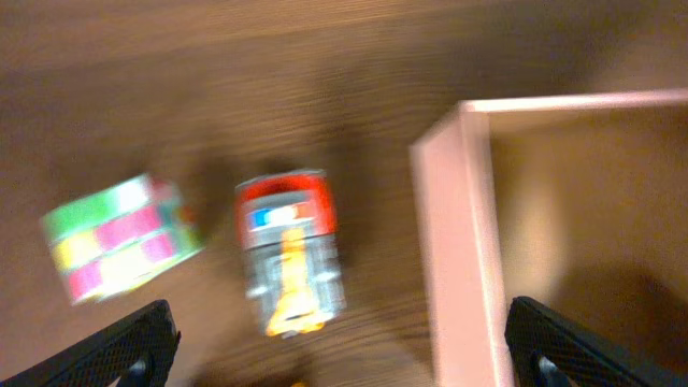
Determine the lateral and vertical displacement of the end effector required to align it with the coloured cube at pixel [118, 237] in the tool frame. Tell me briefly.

You'd move 135 millimetres left and 42 millimetres down.

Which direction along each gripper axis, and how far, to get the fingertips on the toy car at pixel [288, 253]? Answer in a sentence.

It's 32 millimetres left, 46 millimetres down and 94 millimetres forward in the gripper's frame.

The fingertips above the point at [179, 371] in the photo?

Yes.

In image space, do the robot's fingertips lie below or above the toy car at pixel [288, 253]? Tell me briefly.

In the photo, the robot's fingertips are below the toy car at pixel [288, 253].

